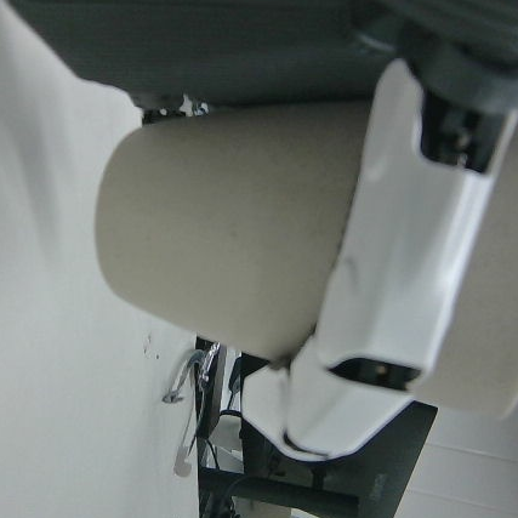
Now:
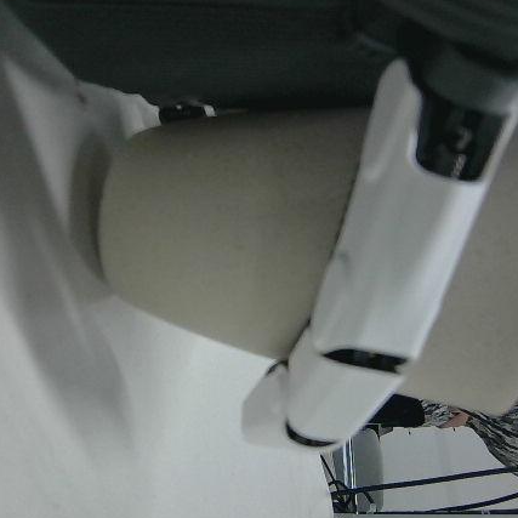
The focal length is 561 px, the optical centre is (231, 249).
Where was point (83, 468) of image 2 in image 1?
out of view
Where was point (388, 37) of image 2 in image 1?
on the gripper
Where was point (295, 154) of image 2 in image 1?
moved
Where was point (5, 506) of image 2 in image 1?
out of view
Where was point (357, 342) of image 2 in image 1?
moved
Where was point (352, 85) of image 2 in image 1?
on the gripper
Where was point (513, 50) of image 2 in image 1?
on the gripper
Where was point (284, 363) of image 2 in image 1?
on the gripper
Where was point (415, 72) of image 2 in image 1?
on the gripper
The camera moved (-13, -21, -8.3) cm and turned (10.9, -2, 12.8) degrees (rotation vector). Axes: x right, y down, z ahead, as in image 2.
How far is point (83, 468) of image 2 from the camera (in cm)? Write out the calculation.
Match in image 1: out of view, so can't triangulate
Depth by eye ~ 14.4 cm
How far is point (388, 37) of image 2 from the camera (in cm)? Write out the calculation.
Match in image 1: it moves with the camera, so can't triangulate
Depth by eye ~ 7.6 cm
